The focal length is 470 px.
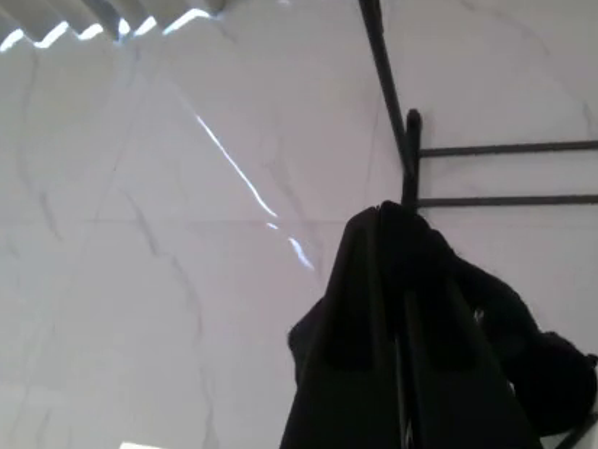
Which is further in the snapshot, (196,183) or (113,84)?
(113,84)

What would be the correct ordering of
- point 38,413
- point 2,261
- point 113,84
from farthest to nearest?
point 113,84, point 2,261, point 38,413

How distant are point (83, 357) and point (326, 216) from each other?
0.69 metres

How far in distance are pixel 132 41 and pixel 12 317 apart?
1019 mm

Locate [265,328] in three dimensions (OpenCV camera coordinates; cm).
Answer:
(-7.3, 23.9, 109.0)

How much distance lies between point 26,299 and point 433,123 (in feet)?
3.91

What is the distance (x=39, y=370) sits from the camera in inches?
48.04

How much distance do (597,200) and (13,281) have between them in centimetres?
152.3

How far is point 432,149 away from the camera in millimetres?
1154

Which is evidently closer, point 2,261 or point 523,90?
point 523,90

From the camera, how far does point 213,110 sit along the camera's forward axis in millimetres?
1469

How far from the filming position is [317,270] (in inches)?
43.89

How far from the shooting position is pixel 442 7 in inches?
54.02

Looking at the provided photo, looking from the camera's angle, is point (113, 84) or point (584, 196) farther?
point (113, 84)

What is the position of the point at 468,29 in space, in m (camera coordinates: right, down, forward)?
(0.482, -0.552, 1.303)

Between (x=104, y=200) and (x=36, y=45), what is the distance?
2.967ft

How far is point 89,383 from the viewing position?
1.16 meters

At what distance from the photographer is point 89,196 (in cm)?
146.1

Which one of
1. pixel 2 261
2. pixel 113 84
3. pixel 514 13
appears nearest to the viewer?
pixel 514 13

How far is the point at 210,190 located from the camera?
1331 millimetres

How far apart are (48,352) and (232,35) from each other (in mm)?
1102

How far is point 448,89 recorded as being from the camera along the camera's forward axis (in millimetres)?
1235

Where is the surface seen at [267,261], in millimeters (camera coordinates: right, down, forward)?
(-74, 92, 1170)
